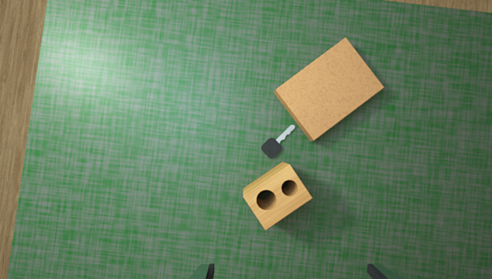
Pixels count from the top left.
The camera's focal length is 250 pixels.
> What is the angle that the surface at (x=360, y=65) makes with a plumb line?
90°.
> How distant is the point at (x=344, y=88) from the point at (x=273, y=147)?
12 centimeters.
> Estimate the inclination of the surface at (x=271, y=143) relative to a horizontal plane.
0°.
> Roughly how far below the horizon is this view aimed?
88°.
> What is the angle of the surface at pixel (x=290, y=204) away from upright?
90°.
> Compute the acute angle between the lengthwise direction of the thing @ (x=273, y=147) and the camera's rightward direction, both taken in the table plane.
44°.
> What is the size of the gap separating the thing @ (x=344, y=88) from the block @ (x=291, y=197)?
5 centimeters.
